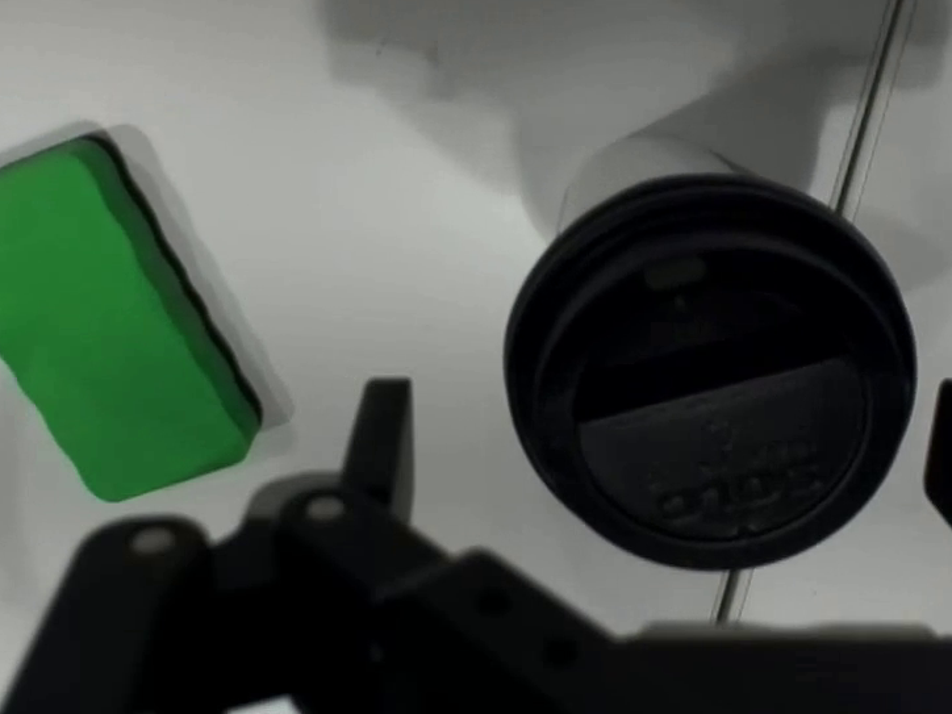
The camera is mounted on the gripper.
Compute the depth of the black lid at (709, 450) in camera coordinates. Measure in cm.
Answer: Its depth is about 17.9 cm.
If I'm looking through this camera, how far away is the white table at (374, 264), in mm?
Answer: It's about 285 mm away.
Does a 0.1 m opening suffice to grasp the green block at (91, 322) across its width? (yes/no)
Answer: yes
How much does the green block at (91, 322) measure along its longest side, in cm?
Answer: Around 10.4 cm, longest side.
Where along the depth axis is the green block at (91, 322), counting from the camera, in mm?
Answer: That's 273 mm.
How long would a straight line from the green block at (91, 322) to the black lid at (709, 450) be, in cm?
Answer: My estimate is 18.1 cm.
